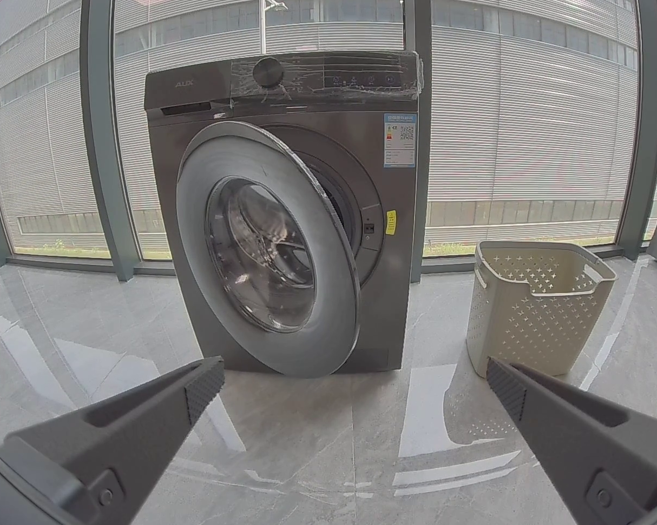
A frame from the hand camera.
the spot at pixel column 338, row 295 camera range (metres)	0.370
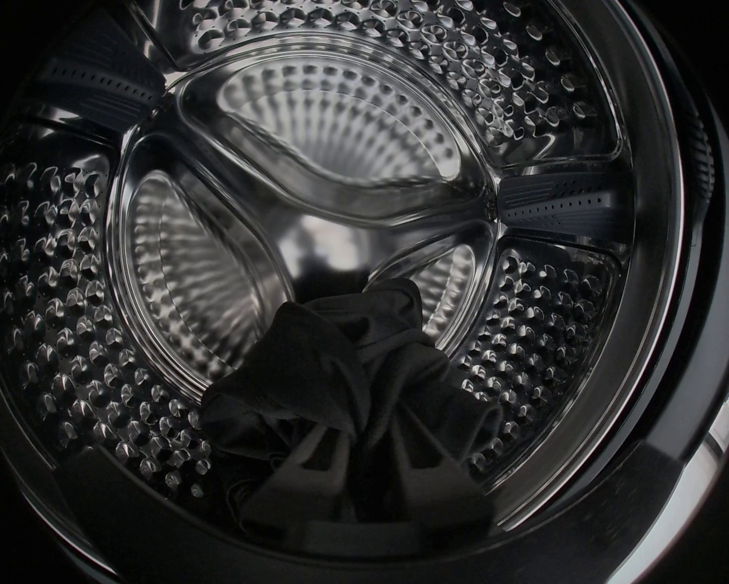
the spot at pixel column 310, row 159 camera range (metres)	0.153
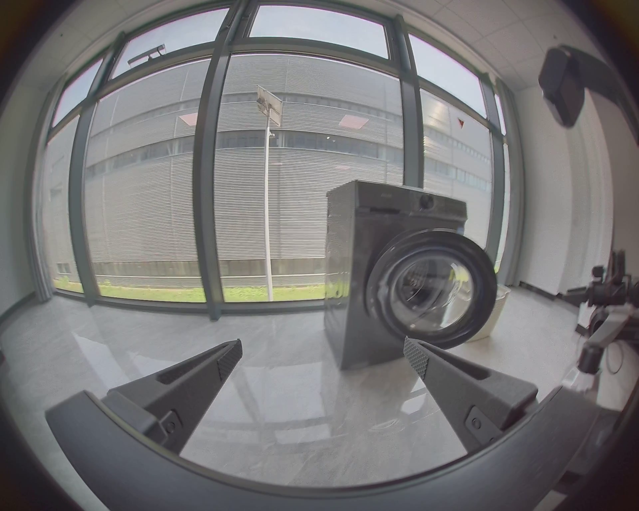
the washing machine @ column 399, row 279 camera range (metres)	0.628
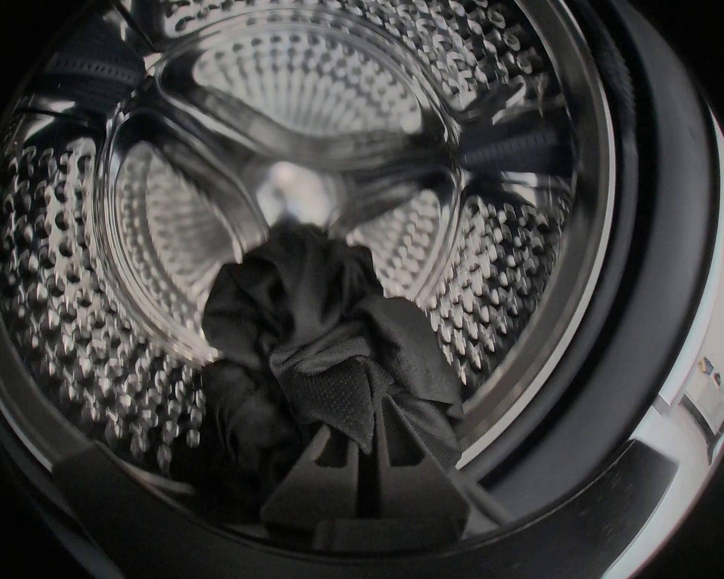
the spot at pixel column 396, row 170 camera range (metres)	0.216
